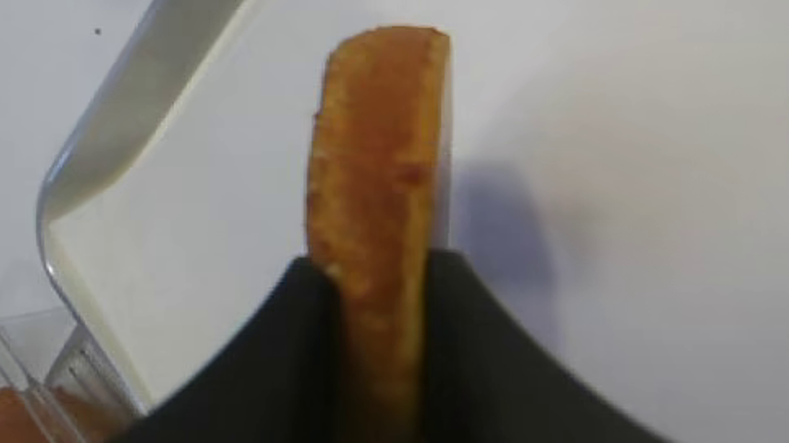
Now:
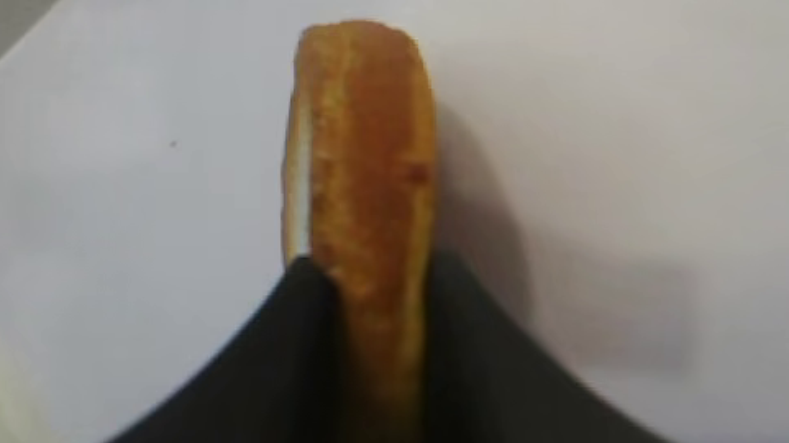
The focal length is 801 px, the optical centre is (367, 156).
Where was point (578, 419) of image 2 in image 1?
on the gripper
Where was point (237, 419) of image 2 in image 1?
on the gripper
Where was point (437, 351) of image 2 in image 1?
on the gripper
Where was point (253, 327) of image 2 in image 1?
on the gripper
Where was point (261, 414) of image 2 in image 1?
on the gripper
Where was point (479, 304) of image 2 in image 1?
on the gripper
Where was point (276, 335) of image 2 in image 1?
on the gripper
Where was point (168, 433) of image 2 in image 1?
on the gripper
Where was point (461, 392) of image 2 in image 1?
on the gripper
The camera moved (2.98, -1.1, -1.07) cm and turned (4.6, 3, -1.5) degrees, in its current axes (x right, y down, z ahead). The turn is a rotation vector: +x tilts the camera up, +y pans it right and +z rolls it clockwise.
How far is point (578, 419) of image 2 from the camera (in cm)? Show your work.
Same point in image 1: it moves with the camera, so can't triangulate
Depth by eye: about 7.5 cm
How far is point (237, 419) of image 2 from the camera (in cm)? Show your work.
Same point in image 1: it moves with the camera, so can't triangulate
Depth by eye: about 7.4 cm
